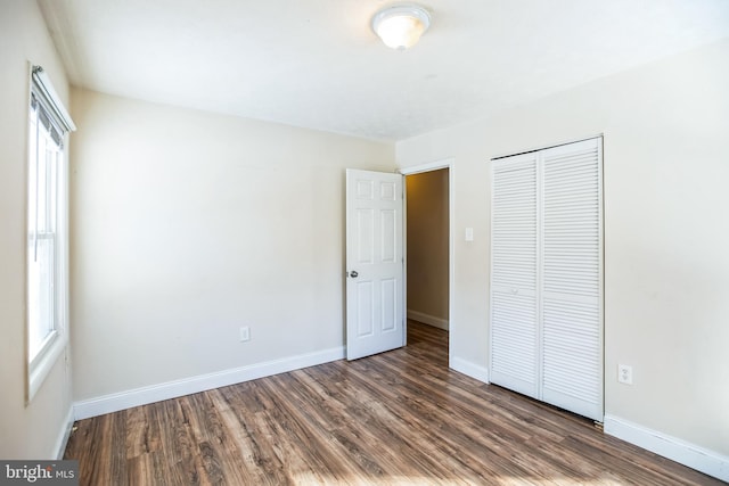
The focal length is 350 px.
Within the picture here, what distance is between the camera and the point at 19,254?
4.79 ft

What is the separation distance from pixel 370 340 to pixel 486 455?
1.87 metres

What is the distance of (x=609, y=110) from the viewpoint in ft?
7.70

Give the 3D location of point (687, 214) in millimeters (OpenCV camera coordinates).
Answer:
(1870, -165, 2031)

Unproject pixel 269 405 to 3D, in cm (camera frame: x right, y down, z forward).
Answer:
(-75, 128, 275)

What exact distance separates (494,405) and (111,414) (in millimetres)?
2897

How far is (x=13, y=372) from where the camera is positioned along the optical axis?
1349 millimetres

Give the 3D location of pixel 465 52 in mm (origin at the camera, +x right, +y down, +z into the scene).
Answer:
(587, -1108, 2043)

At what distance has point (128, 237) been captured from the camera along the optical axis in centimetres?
267

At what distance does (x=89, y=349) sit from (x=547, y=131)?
3.79 meters

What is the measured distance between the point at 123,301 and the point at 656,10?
3694mm

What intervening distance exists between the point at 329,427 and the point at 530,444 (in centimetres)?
131

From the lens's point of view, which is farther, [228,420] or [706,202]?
[228,420]

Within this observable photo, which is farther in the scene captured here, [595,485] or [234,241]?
[234,241]

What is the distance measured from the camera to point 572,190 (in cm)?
257

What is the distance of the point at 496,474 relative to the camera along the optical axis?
1.95 m

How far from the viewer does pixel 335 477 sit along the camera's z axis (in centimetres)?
194

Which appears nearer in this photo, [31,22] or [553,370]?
[31,22]

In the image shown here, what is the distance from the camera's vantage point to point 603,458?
2.08m

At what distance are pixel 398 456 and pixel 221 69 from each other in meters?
2.66

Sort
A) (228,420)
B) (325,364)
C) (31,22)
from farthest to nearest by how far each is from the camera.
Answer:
(325,364), (228,420), (31,22)

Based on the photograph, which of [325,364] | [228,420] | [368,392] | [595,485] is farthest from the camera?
[325,364]

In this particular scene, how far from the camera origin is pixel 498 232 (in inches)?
121
